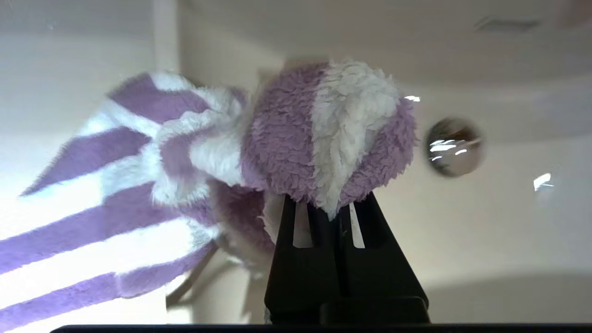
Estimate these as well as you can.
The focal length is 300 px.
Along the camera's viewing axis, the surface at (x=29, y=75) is 231 mm out.
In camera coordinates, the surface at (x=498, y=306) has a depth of 336 mm.
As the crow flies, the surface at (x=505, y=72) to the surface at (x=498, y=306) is 274 mm.
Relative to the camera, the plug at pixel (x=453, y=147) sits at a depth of 351 mm.
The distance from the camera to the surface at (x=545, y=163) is 367 mm.
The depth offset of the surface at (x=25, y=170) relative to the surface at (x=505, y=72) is -141 mm.
